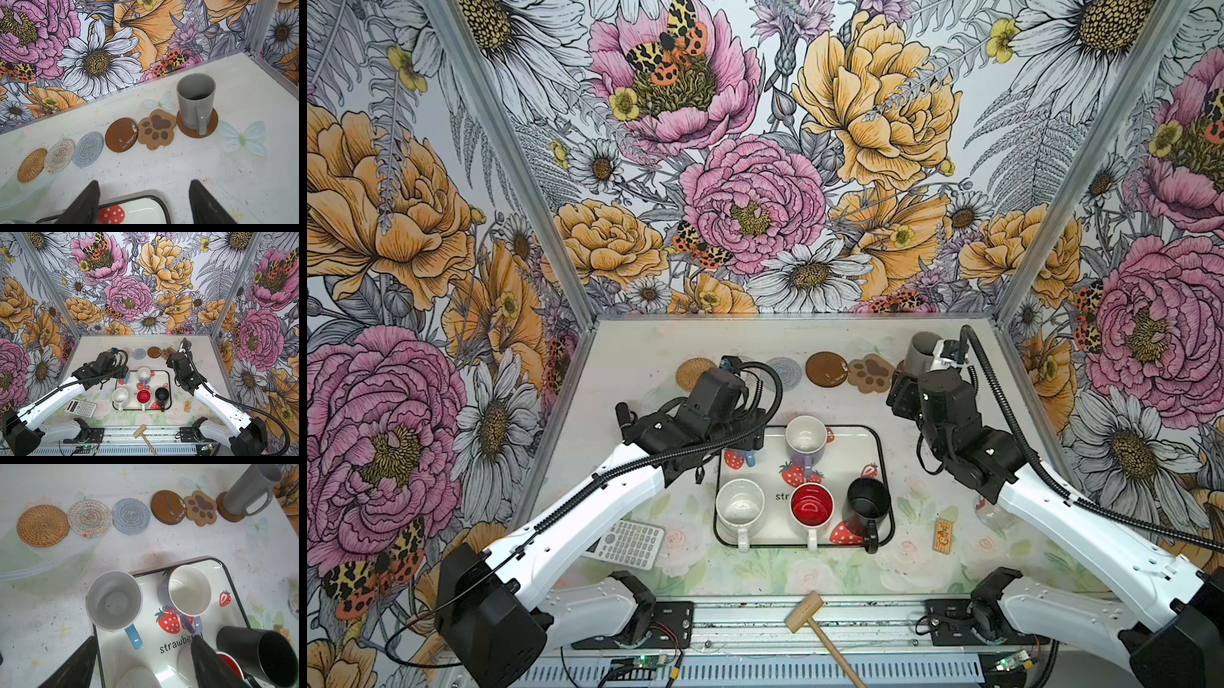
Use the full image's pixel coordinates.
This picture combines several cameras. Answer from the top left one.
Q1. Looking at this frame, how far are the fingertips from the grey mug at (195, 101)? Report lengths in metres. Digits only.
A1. 0.22

